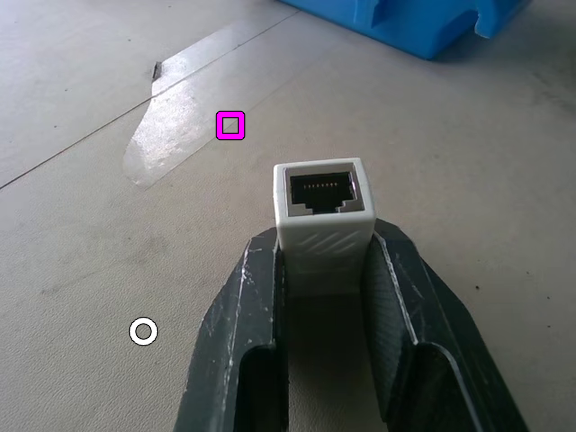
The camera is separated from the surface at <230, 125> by 143 millimetres.
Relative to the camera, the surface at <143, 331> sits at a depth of 90 millimetres.
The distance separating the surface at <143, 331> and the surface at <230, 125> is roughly 85 millimetres.
